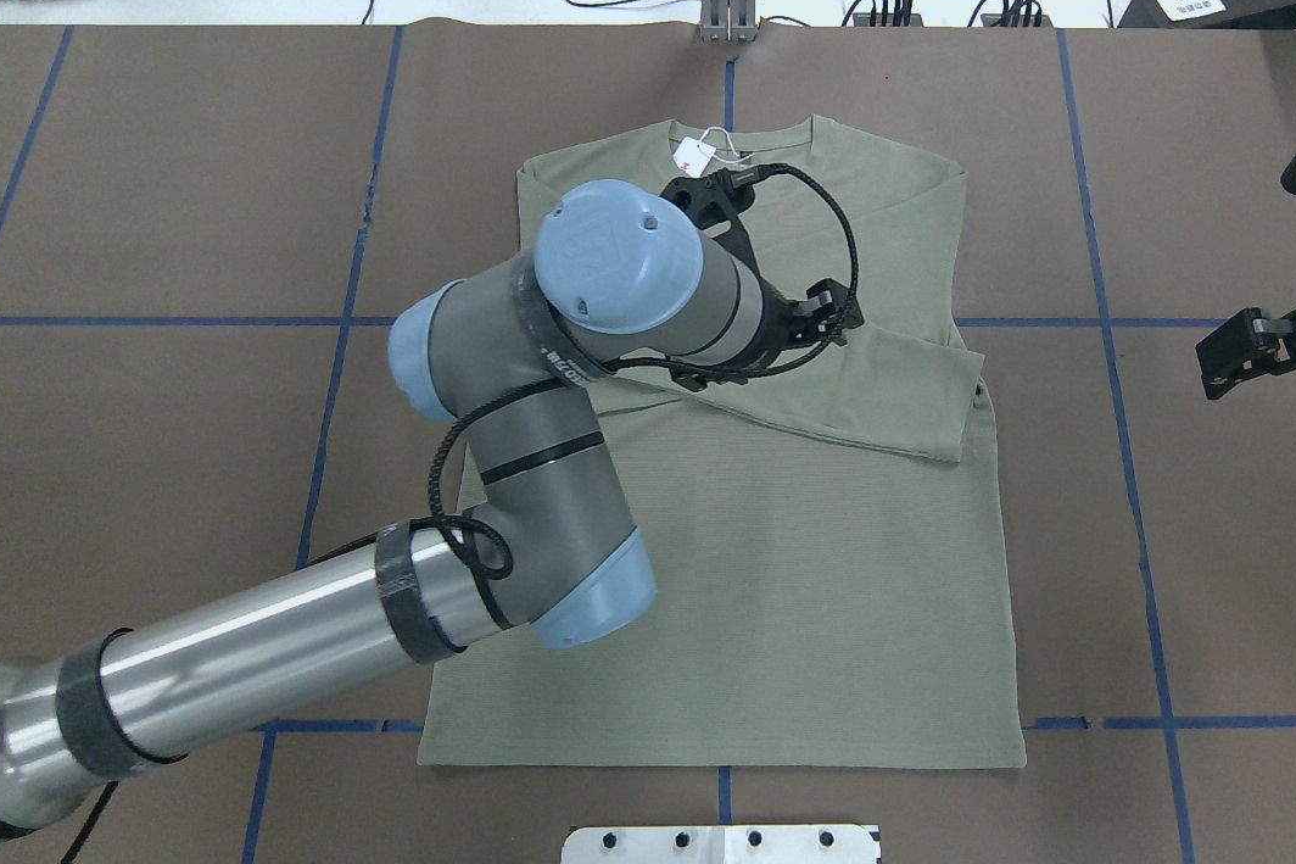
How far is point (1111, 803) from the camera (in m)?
0.736
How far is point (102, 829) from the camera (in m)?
0.709
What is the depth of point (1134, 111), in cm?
99.6
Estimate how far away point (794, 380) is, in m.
0.863
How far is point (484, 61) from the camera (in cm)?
102.4
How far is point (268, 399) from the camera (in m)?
0.859
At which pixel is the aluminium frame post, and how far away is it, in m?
(727, 14), 0.991 m
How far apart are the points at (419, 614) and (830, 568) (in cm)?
42.6
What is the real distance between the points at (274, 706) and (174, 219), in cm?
70.8
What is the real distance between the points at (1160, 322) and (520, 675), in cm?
73.6
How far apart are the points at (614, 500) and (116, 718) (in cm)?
27.9
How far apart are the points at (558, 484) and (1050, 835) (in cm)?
54.6
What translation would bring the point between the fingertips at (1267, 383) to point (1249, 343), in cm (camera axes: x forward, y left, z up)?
-9.2, 6.8, 2.1
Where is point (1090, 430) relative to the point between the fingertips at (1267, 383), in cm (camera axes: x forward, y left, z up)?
22.0, 4.4, -3.7
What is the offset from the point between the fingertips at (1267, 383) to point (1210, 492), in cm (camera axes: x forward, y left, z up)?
19.7, -6.4, -9.8
